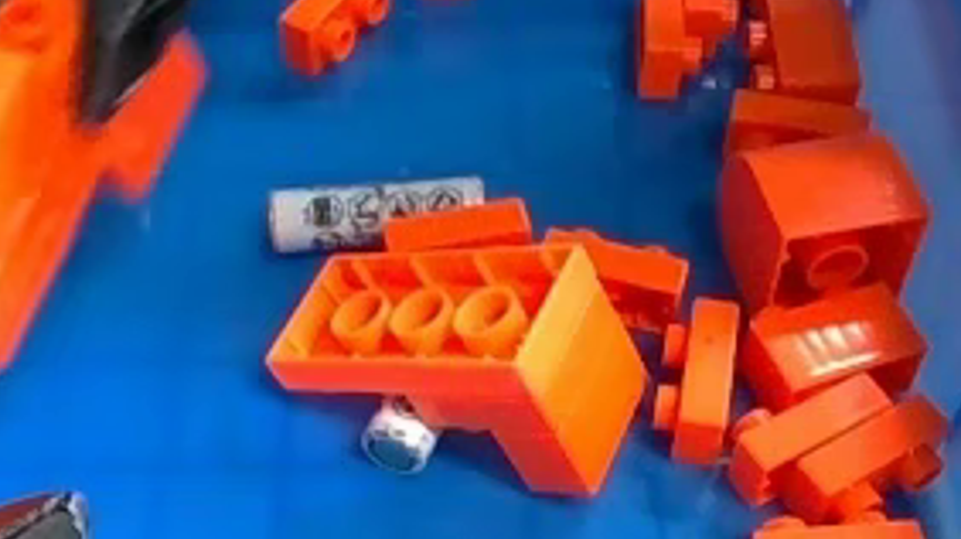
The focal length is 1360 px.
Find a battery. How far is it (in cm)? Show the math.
Location: (373, 209)
Endpoints: (266, 223), (447, 209)
Size in pixels = sqrt((447 - 266)**2 + (223 - 209)**2) = 182 px
Physical size ~ 3.9 cm
Depth = focal length * physical size / size in pixels = 1360 * 3.9 / 182 = 29.1 cm
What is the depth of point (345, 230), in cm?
28.7
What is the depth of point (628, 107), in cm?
31.2
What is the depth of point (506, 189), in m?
0.301
